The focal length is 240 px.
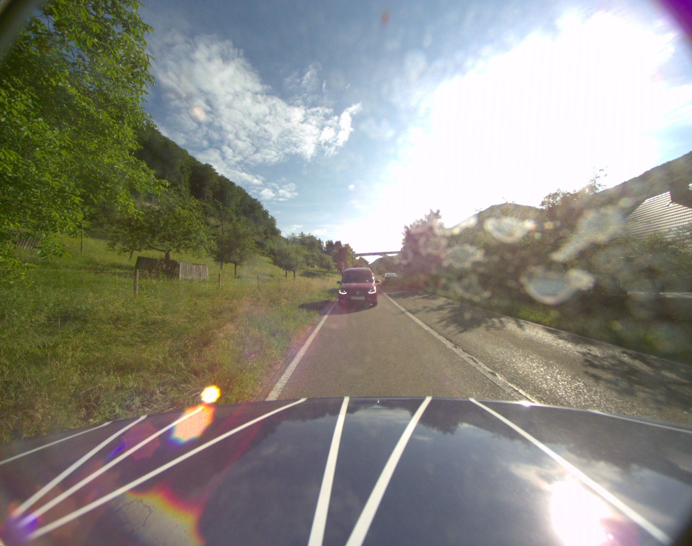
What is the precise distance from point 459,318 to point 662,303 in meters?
4.93

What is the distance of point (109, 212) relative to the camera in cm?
564

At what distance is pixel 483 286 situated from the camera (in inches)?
487

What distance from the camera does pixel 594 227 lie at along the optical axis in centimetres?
1462

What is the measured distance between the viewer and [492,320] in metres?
7.75

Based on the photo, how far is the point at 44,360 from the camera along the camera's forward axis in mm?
3651

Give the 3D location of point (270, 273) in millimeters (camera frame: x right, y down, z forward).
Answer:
(-12073, -302, 38377)

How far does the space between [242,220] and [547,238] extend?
22.6 metres

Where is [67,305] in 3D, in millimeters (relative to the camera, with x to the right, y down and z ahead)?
(-6102, 654, 5297)

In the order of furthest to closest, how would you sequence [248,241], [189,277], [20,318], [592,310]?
[248,241]
[189,277]
[592,310]
[20,318]

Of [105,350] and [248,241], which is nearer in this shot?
[105,350]

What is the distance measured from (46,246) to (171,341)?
139 inches

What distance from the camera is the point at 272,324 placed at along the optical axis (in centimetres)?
715

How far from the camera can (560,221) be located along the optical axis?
14.7 meters

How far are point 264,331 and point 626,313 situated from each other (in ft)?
34.6

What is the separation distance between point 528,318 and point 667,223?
18.8 meters

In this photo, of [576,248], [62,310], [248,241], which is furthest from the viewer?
[248,241]

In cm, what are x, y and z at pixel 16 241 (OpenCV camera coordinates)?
(-676, -70, 497)

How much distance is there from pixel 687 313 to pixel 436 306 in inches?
263

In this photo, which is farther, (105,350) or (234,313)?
(234,313)

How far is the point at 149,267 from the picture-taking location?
11.9 meters

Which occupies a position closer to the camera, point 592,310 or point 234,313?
point 234,313

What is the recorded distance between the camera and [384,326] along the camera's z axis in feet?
24.4
